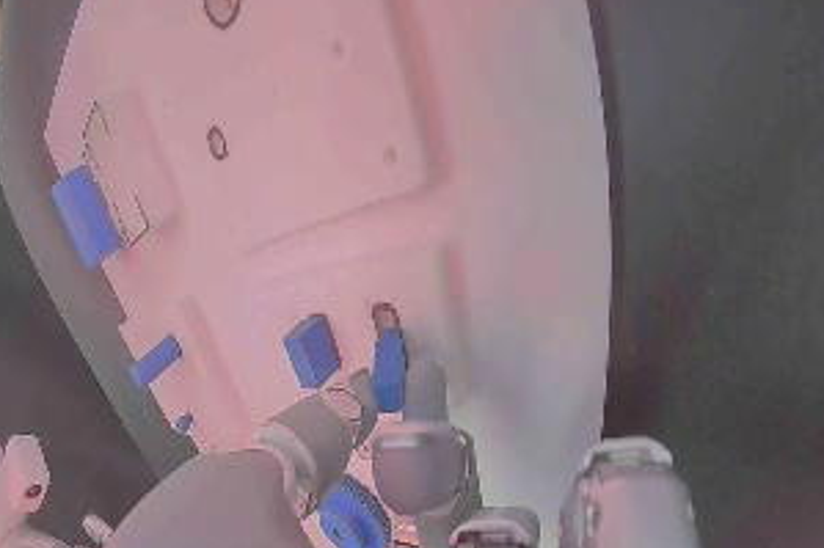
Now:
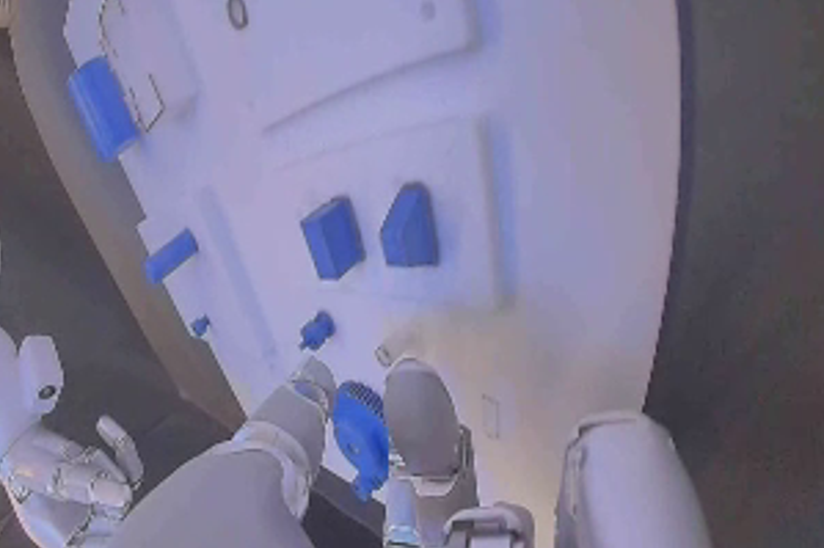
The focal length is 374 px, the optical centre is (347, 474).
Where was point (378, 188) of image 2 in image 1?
[352, 307]
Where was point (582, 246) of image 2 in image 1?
[534, 344]
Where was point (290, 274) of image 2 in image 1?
[273, 381]
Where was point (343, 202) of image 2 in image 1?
[320, 319]
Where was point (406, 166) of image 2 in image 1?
[376, 288]
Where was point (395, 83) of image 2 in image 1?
[362, 213]
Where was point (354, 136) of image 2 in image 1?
[327, 259]
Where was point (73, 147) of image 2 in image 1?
[55, 249]
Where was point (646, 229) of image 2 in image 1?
[588, 323]
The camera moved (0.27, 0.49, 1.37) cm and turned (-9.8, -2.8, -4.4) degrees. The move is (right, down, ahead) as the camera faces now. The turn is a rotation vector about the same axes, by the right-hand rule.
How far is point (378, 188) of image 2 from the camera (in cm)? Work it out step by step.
Match in image 1: (352, 307)
Lens distortion: too large to triangulate
Estimated depth ≈ 11.8 cm
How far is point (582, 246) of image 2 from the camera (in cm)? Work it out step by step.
Match in image 1: (534, 344)
Lens distortion: too large to triangulate
Estimated depth ≈ 8.6 cm
